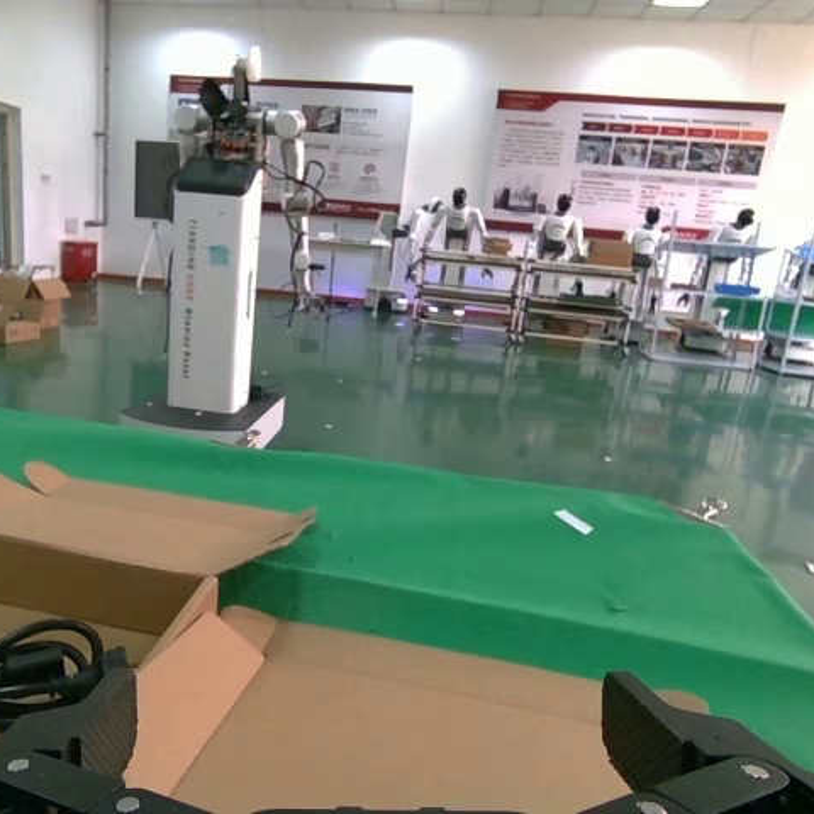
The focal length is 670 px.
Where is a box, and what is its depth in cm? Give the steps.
Location: (607, 253)
Opposite edges: (590, 250), (632, 256)
Apparent size = √((632 − 590)² + (256 − 250)²) = 42 px
Actual size ≈ 33.7 cm
Distance = focal length × actual size / apparent size = 670 × 33.7 / 42 = 537.6 cm
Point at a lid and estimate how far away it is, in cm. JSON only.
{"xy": [121, 524], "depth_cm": 57.4}
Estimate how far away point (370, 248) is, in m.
6.119
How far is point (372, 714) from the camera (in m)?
0.391
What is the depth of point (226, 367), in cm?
261.7
